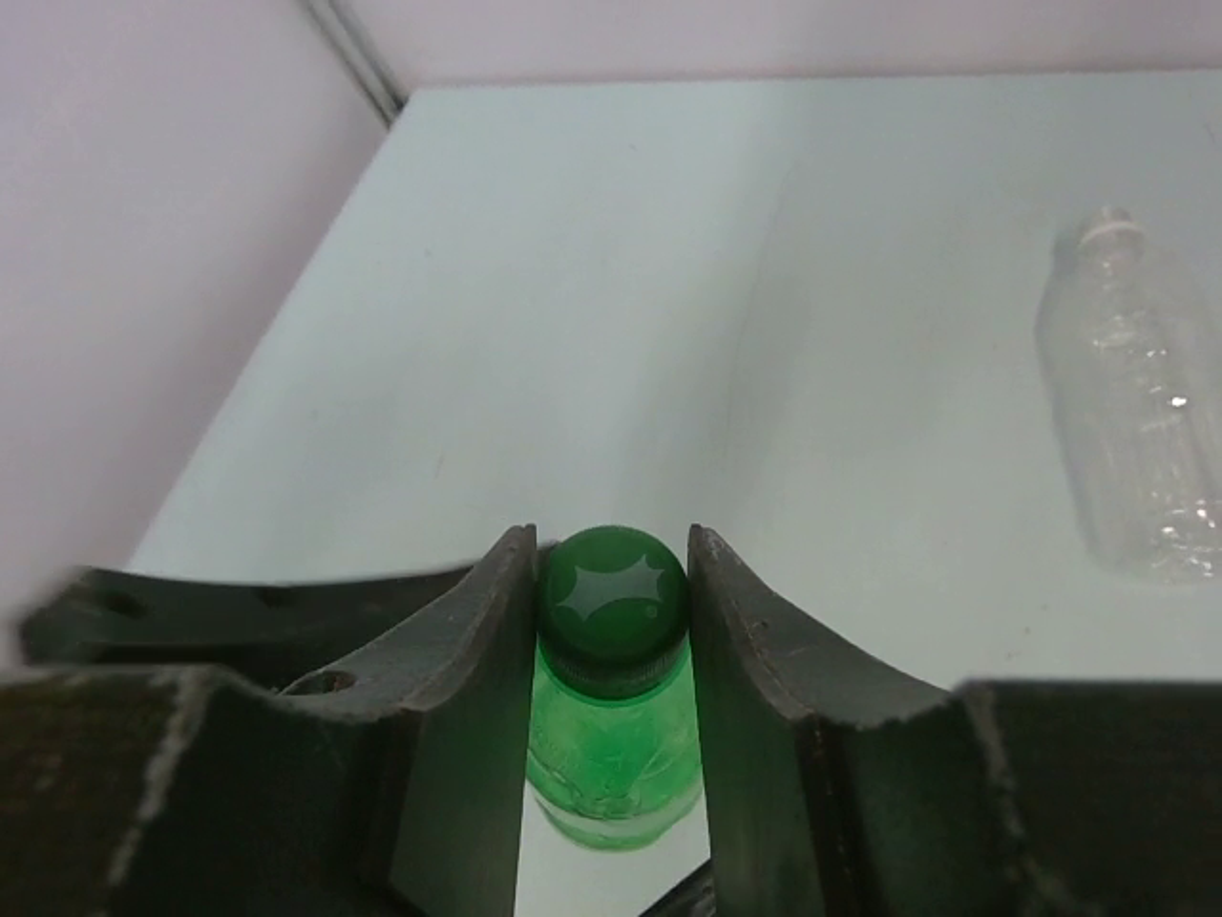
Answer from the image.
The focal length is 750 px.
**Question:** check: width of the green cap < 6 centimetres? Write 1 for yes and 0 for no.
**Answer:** 1

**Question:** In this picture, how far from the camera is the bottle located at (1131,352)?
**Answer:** 41.5 centimetres.

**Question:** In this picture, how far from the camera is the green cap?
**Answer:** 13.0 centimetres.

